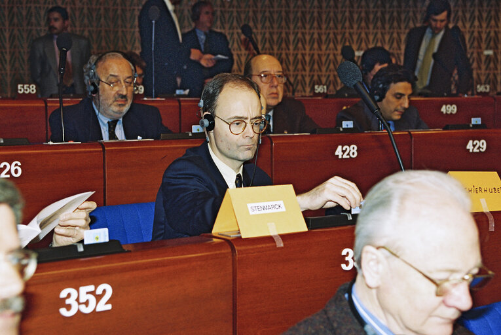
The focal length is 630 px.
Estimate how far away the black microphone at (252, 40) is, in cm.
635.5
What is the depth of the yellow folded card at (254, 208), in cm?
159.7
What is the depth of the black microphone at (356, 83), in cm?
219.3
